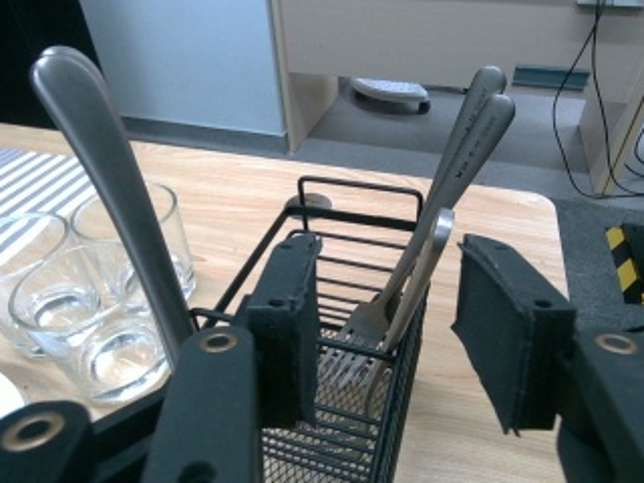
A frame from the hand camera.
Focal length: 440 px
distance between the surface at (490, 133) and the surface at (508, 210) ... 294 mm
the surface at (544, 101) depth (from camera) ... 2013 mm
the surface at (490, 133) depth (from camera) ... 173 mm
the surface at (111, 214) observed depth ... 139 mm
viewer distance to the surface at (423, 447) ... 263 mm
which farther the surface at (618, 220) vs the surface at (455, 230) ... the surface at (618, 220)
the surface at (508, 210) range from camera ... 440 mm
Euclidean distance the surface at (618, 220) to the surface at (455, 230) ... 1242 mm
